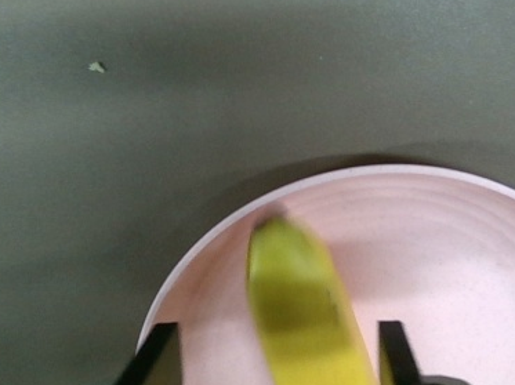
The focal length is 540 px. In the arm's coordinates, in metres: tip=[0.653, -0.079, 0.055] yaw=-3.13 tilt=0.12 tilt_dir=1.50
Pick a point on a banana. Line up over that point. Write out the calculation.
Banana: at (314, 349)
Where the gripper would land: (282, 312)
Offset right in the image ≈ 0.011 m
Offset up in the image ≈ -0.014 m
Image right, in the arm's axes = (cos(yaw), sin(yaw)) = (cos(-3.13), sin(-3.13)) = (-1.000, -0.012)
Image up, in the arm's axes = (-sin(yaw), cos(yaw)) = (0.012, -1.000)
Move = offset right · image right + offset up · image up = 0.011 · (-1.000, -0.012) + (-0.014) · (0.012, -1.000) = (-0.011, 0.014) m
New position = tip + move = (0.653, -0.079) + (-0.011, 0.014) = (0.642, -0.065) m
Distance to move = √((-0.011)² + 0.014²) = 0.018 m
Lined up to begin with (within 0.02 m)? 0.018 < 0.02, so yes
